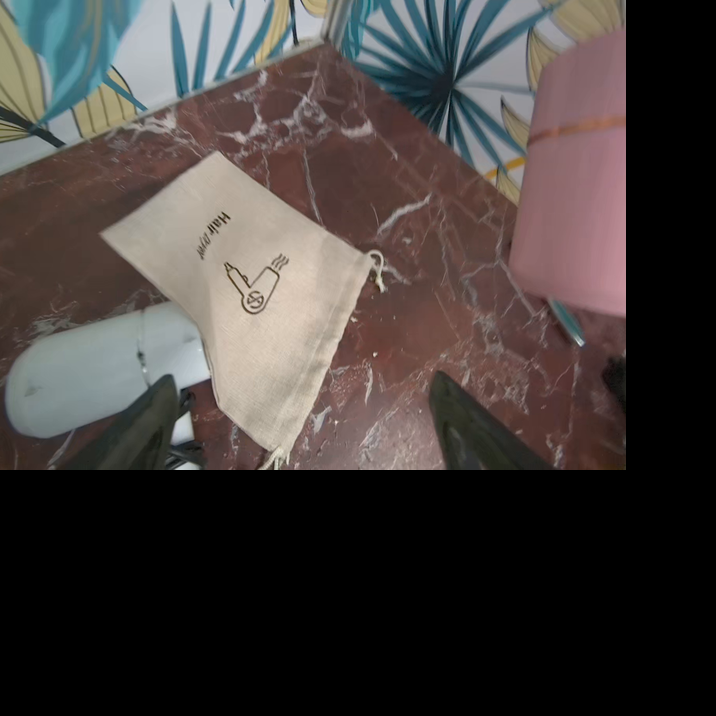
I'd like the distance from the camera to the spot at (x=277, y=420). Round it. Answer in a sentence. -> From where the picture was taken, the spot at (x=277, y=420) is about 24 cm away.
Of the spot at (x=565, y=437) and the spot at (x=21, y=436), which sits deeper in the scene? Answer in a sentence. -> Of the spot at (x=565, y=437) and the spot at (x=21, y=436), the more remote from the camera is the spot at (x=565, y=437).
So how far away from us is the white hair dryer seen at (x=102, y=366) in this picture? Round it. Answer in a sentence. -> The range from the camera to the white hair dryer seen at (x=102, y=366) is 17 cm.
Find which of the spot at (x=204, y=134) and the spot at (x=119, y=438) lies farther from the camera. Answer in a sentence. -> Comparing how far the spot at (x=204, y=134) and the spot at (x=119, y=438) are from the camera, the farther is the spot at (x=204, y=134).
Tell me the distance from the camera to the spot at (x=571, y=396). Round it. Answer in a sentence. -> The spot at (x=571, y=396) appears at a camera distance of 34 cm.
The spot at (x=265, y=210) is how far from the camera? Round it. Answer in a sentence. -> The camera is separated from the spot at (x=265, y=210) by 33 cm.
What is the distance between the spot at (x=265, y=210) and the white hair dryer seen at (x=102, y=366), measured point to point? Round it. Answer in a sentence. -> The distance separating the spot at (x=265, y=210) and the white hair dryer seen at (x=102, y=366) is roughly 21 cm.
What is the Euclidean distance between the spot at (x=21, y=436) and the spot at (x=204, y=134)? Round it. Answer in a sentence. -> Measured point to point, the spot at (x=21, y=436) and the spot at (x=204, y=134) are 33 cm apart.
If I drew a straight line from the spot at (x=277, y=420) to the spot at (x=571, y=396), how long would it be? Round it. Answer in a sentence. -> A straight line from the spot at (x=277, y=420) to the spot at (x=571, y=396) would be 37 cm long.
